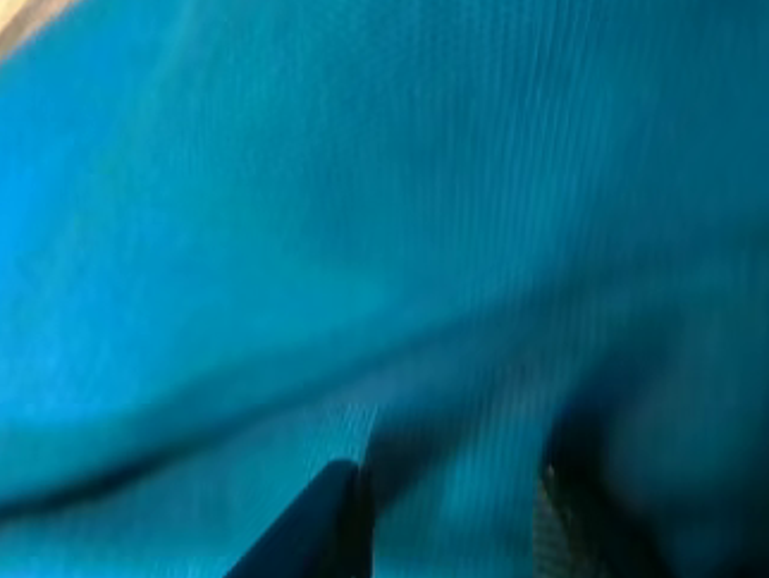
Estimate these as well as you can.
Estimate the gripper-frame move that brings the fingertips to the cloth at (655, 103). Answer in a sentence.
Relative to the jaws and in their own frame, the cloth is 2.2cm to the right, 4.8cm up and 1.0cm forward.
